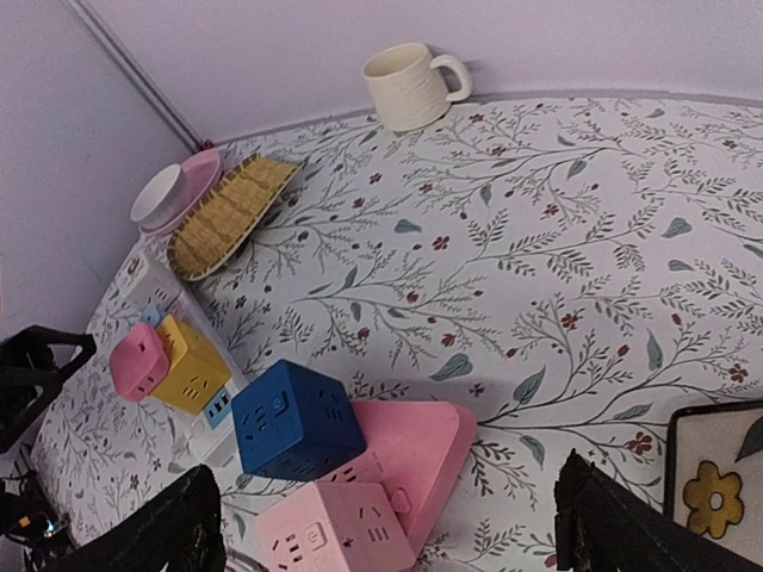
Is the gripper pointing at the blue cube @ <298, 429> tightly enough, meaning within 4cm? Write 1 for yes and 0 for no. 0
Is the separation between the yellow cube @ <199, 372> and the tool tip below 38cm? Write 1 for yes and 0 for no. 1
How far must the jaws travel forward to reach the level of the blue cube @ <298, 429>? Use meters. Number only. 0.098
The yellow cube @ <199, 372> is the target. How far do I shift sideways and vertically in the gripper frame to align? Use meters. left: 0.159, down: 0.119
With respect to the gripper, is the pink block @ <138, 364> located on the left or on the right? left
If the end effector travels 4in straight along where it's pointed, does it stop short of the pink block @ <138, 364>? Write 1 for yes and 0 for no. 1
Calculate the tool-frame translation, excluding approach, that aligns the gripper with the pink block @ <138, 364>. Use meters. left: 0.203, down: 0.096
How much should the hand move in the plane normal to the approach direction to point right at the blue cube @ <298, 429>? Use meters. left: 0.048, down: 0.079
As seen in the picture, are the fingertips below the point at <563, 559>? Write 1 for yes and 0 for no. 0
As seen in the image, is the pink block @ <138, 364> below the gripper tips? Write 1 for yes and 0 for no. 0
